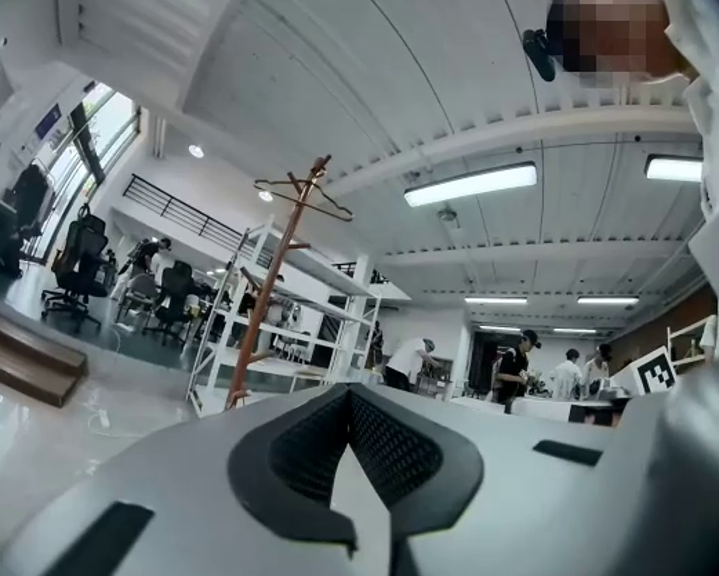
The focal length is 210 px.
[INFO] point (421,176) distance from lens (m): 2.01
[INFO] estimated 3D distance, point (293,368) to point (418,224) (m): 2.47
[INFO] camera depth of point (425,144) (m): 1.62
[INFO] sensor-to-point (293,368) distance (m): 2.17
